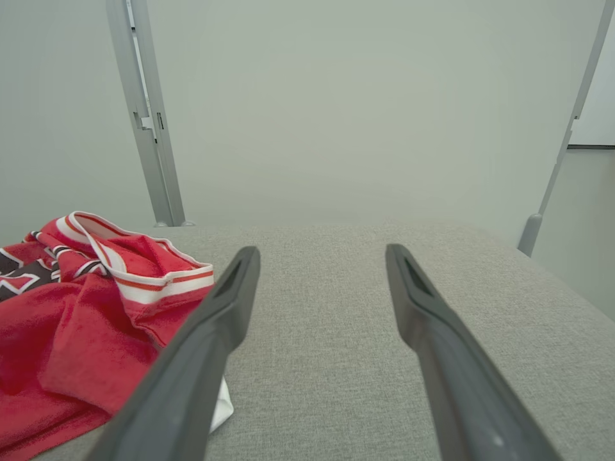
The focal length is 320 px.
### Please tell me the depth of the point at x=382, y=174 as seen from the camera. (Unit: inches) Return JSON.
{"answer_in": 31.1}

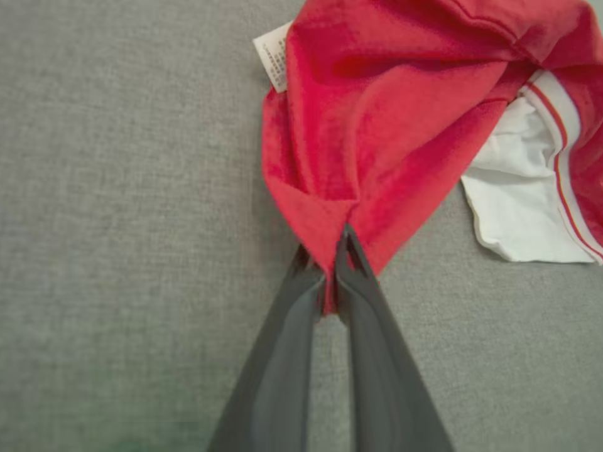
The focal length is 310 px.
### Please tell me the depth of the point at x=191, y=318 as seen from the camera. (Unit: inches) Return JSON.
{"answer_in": 3.8}

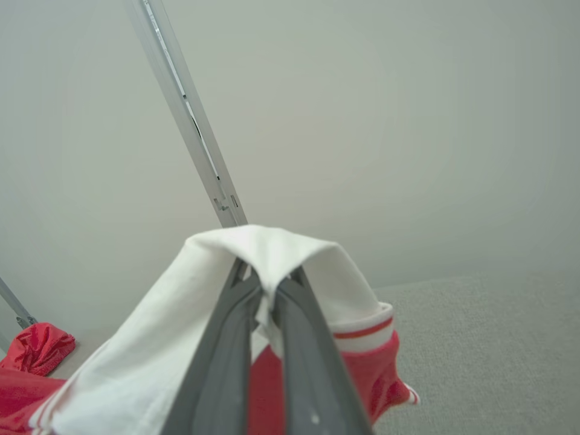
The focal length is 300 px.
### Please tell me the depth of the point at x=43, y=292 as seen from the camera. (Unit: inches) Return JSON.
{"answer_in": 40.1}

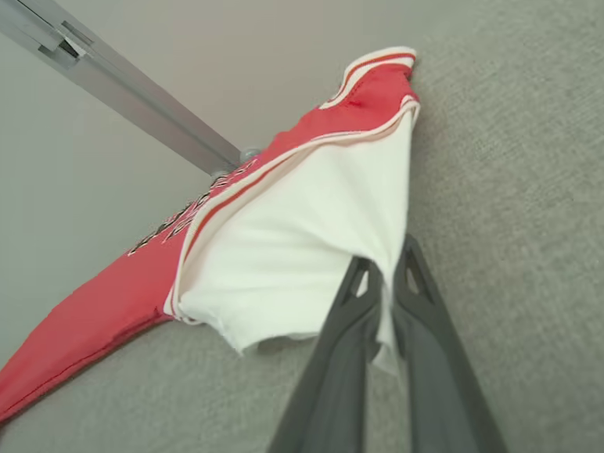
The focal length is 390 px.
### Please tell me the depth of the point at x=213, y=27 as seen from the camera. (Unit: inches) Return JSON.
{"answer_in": 19.4}

